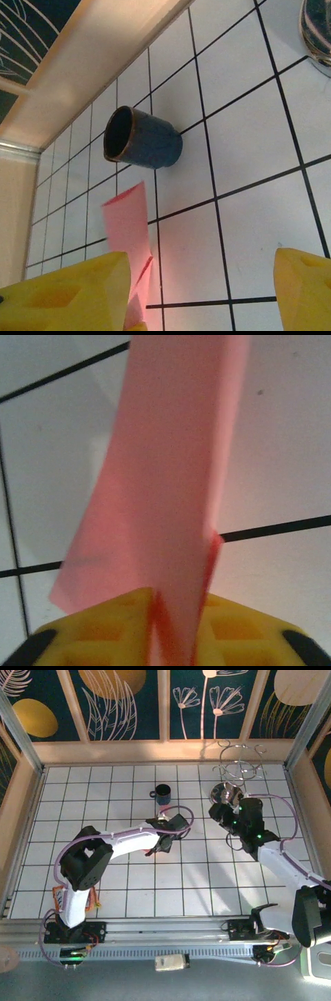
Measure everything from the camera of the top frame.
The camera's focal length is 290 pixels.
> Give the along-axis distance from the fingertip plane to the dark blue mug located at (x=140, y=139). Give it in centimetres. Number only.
22.1
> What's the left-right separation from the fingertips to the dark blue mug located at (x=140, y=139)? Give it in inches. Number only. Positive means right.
-2.4
